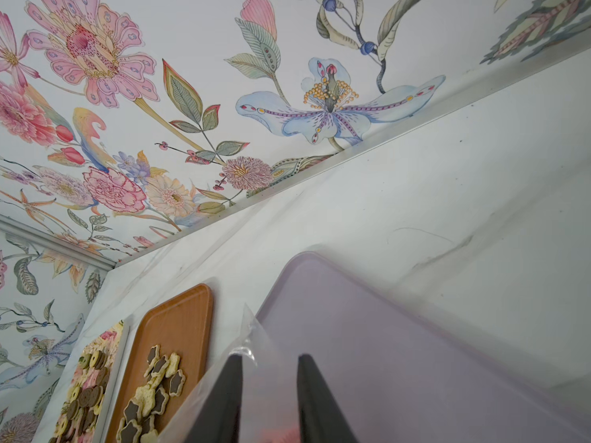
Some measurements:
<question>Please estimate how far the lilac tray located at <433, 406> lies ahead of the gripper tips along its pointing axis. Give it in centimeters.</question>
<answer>4.6 centimeters more.</answer>
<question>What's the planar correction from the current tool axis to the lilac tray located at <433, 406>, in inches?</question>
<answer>Shift 4.2 inches right and 3.7 inches down.</answer>
